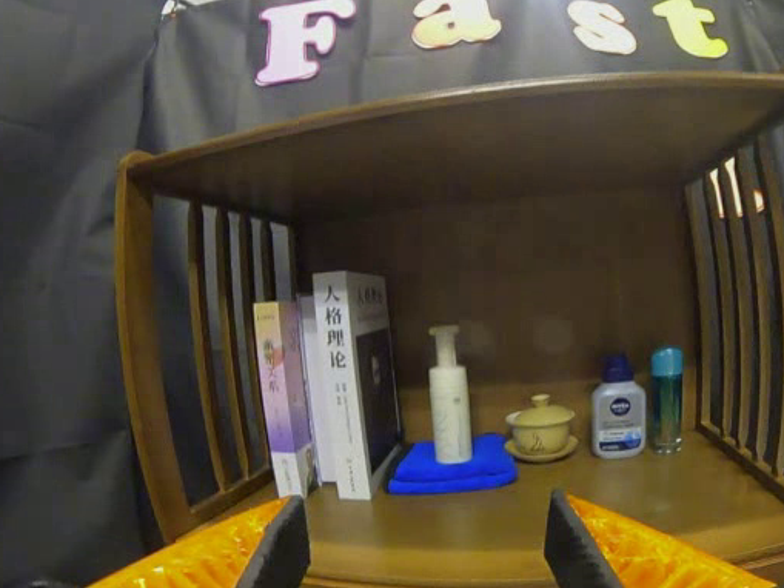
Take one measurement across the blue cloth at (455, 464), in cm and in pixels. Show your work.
True size ≈ 12.4 cm
Opposite edges: (393, 471), (511, 458)
Apparent size = √((511 − 393)² + (471 − 458)²) = 119 px
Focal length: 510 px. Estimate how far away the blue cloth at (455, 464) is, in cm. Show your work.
Distance = focal length × true size ÷ apparent size = 510 × 12.4 ÷ 119 = 53.1 cm
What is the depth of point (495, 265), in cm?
65.4
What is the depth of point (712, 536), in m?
0.314
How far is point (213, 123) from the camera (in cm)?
119.2
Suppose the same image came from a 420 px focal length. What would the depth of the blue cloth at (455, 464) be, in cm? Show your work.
Distance = focal length × true size ÷ apparent size = 420 × 12.4 ÷ 119 = 43.8 cm
